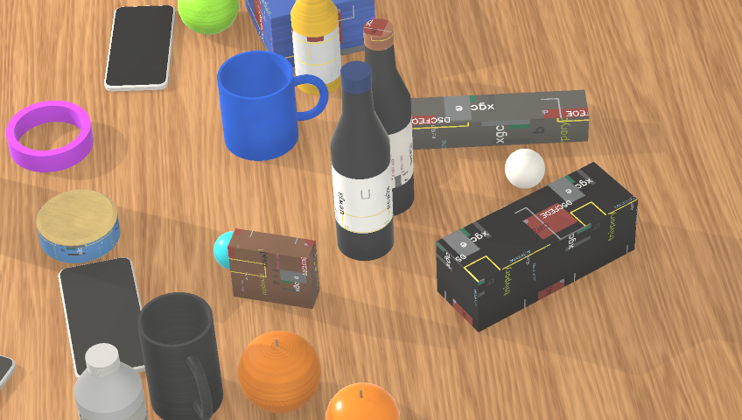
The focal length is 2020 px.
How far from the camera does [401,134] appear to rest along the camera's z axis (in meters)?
2.073

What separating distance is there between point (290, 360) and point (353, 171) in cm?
21.8

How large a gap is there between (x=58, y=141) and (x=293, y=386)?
508 millimetres

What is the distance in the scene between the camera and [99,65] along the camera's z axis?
2.350m

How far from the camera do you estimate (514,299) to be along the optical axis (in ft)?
6.623

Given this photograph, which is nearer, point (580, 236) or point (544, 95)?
point (580, 236)

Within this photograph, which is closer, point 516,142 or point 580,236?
point 580,236

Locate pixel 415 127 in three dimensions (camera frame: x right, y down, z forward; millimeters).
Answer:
(48, -90, 2197)

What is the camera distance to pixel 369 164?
2006 mm

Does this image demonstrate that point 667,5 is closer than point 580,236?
No

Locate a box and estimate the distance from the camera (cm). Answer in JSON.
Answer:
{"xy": [535, 246], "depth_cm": 199.9}

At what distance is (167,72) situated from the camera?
2.323 metres

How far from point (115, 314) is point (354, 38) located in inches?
19.04

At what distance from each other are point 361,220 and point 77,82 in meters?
0.455

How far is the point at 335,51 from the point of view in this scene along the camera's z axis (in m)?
2.265

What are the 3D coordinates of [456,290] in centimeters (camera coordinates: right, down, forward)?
(8.5, 8.1, 201.9)

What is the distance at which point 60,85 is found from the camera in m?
2.326

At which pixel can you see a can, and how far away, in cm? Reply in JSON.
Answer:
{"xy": [78, 226], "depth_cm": 210.1}

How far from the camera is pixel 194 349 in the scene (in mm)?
1880
